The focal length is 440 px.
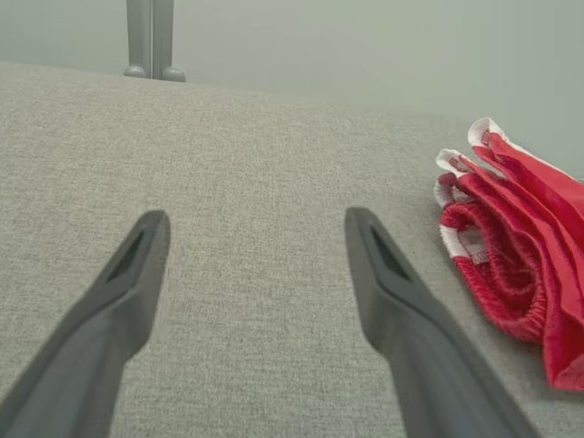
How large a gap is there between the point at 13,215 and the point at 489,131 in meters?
0.288

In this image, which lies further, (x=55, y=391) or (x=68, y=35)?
(x=68, y=35)

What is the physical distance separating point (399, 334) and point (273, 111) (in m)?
0.316

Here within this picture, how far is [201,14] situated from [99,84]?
1.162ft

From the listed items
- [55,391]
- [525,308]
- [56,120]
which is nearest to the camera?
[55,391]

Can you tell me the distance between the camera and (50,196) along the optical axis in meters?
0.236

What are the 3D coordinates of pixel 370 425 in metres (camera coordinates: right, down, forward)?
(0.031, 0.082, 0.187)

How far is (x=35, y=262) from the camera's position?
202 mm

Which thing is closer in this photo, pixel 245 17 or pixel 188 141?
pixel 188 141

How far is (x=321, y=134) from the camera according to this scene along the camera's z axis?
35.8 centimetres

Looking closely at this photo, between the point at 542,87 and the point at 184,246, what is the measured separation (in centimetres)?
81.0

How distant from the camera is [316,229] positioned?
0.873ft

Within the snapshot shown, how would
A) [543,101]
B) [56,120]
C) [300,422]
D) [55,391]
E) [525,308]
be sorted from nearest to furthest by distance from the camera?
[55,391] → [300,422] → [525,308] → [56,120] → [543,101]

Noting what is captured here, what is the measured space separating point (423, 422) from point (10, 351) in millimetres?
166

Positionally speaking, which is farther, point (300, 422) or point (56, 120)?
point (56, 120)

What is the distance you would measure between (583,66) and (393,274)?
0.910 m

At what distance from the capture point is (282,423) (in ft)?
0.586

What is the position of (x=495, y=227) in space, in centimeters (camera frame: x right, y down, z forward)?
(10.9, 0.4, 25.5)

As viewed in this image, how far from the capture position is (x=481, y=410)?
6.8 cm

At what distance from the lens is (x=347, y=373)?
0.202 meters

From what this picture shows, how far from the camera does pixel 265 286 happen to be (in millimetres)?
225

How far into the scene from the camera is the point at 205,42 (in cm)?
67.7

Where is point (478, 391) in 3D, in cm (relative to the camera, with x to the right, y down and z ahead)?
(2.7, 2.5, 7.0)
